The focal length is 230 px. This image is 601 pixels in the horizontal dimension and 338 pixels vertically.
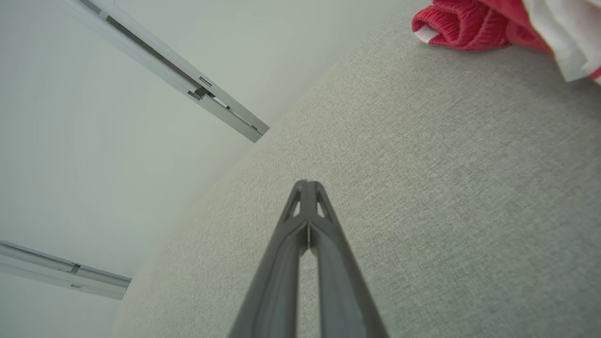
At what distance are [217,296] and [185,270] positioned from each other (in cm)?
14.8

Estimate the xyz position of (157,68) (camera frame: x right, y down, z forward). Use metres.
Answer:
(-0.368, -0.255, 0.597)

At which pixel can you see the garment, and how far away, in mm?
(469,23), 158 mm

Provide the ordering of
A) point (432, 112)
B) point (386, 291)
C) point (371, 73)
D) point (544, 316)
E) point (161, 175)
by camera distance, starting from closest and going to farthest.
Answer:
point (544, 316) < point (386, 291) < point (432, 112) < point (371, 73) < point (161, 175)

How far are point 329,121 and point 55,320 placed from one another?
1198 millimetres

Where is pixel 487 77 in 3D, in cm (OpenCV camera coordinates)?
(13.3, -6.3, 15.9)

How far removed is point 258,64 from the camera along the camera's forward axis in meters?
0.633

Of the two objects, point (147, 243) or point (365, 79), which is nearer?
point (365, 79)

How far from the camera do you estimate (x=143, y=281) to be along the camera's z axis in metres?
0.545

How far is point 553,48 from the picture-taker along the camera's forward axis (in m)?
0.105

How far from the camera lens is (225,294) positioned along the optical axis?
0.247 m

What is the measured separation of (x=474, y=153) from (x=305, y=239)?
12.7cm

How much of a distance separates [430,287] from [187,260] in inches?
14.83

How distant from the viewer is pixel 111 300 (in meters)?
0.969

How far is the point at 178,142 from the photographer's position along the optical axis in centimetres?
73.2

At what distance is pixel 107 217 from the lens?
2.668 ft

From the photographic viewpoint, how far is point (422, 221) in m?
0.143
